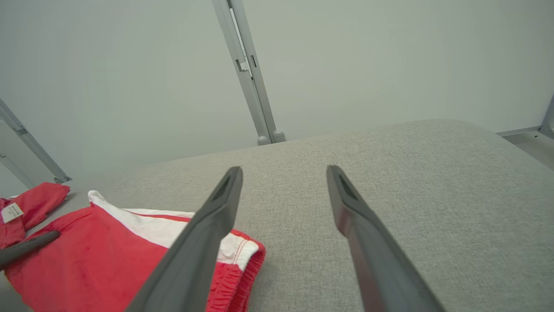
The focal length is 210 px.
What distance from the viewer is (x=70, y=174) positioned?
91.1 cm

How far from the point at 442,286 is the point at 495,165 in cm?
18.6

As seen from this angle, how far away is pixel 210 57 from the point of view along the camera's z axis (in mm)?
613

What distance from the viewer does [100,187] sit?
0.431 meters

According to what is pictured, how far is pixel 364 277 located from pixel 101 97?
36.58 inches

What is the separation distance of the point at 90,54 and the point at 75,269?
0.699 metres

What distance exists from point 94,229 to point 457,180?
0.443m

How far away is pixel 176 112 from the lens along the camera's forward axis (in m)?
0.713

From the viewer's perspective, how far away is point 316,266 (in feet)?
0.620

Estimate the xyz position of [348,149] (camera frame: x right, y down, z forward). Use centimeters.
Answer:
(11.2, -0.9, 33.4)

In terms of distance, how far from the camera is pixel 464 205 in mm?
206

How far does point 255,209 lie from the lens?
26.4 cm

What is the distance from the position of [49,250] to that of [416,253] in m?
0.407

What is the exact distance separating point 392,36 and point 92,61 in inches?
35.28

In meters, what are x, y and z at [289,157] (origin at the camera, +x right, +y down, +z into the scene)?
(0.021, 0.004, 0.353)

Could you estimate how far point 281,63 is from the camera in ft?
2.041

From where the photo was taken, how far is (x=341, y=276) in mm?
177

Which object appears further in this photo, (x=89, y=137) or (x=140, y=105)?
(x=89, y=137)

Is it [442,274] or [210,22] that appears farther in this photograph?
[210,22]

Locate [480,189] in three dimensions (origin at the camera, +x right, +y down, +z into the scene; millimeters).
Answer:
(216, 36, 217)

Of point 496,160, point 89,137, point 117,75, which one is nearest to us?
point 496,160

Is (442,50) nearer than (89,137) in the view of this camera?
Yes

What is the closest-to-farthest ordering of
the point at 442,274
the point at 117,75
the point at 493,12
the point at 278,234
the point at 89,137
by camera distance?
the point at 442,274
the point at 278,234
the point at 493,12
the point at 117,75
the point at 89,137
